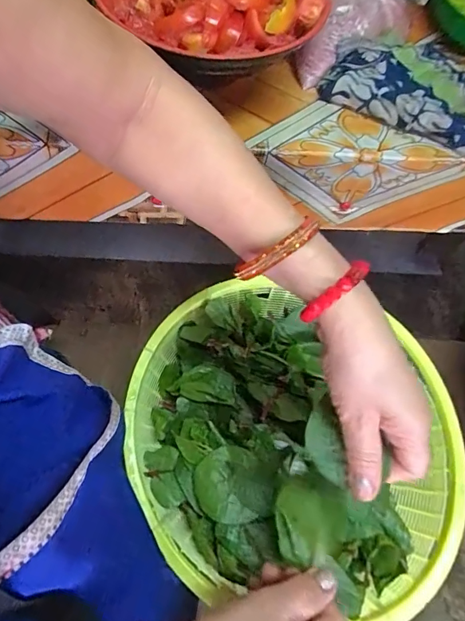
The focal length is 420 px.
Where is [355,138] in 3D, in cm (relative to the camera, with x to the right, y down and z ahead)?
(10.6, -15.4, 36.3)

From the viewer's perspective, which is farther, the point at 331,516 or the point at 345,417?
the point at 331,516

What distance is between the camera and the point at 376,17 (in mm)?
376

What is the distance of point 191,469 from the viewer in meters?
0.444

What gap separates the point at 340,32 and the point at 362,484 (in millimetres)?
371

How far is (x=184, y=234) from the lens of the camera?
40.72 inches

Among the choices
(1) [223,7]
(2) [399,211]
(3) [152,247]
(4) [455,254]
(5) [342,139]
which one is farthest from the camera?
(4) [455,254]

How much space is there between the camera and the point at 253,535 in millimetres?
411

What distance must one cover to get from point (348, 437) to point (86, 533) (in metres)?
0.187

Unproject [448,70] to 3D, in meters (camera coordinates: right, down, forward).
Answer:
(0.207, -0.236, 0.401)

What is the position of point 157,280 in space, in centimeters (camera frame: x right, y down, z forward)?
(-18.5, -8.0, 99.9)

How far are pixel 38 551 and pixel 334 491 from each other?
0.239m

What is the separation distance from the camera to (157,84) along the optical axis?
262 millimetres

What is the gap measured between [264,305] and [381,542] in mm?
239

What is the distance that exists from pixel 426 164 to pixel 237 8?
0.697 feet

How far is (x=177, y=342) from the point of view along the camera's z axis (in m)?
0.469

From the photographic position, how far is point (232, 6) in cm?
29.1

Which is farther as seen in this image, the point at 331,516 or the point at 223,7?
the point at 331,516

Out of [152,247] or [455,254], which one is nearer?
[152,247]

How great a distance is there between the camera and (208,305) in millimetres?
469

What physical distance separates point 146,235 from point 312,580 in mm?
869

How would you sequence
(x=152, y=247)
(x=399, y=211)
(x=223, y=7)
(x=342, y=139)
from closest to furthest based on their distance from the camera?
(x=223, y=7) < (x=342, y=139) < (x=399, y=211) < (x=152, y=247)

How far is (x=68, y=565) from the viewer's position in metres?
0.276
